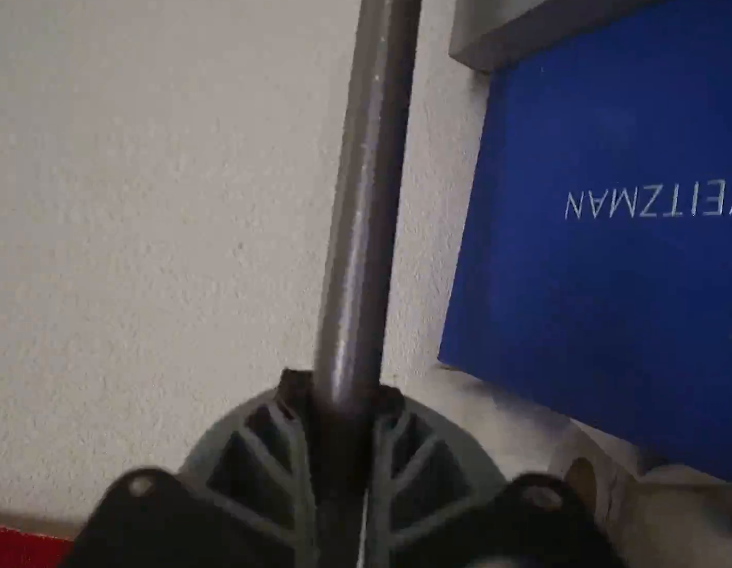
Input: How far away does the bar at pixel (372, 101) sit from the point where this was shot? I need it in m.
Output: It's 0.124 m away.
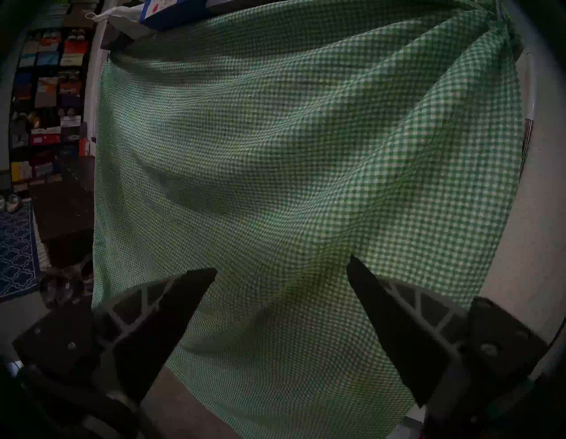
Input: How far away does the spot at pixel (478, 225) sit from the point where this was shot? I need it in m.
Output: It's 0.163 m away.
